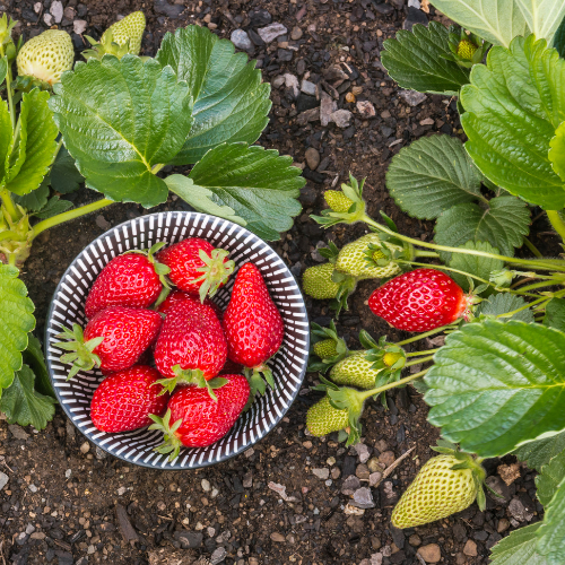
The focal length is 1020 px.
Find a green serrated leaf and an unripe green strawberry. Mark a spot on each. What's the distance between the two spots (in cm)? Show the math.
Green serrated leaf: pixel (122, 124), depth ≈ 46.2 cm
Unripe green strawberry: pixel (439, 492), depth ≈ 47.2 cm
Difference across the image ≈ 22.2 cm
Depth difference = 47.2 - 46.2 = 1.0 cm
Total distance = sqrt(difference across the image^2 + depth difference^2) = sqrt(22.2^2 + 1.0^2) = 22.2 cm
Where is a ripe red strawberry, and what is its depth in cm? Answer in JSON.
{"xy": [252, 327], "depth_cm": 46.4}
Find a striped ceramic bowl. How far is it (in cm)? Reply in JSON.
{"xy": [90, 379], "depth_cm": 47.9}
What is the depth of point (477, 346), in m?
0.402
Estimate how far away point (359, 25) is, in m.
0.555
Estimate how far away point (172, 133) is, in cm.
46.3
